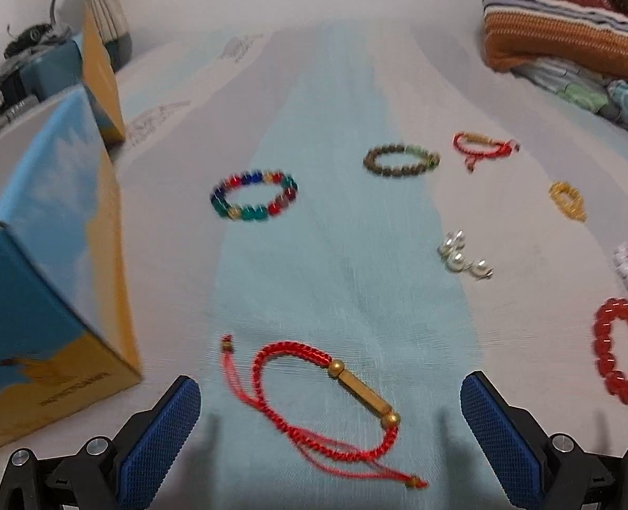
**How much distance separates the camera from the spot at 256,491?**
110 mm

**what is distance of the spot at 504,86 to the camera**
561 mm

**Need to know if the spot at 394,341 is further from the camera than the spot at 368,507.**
yes

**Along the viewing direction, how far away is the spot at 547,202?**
233 mm

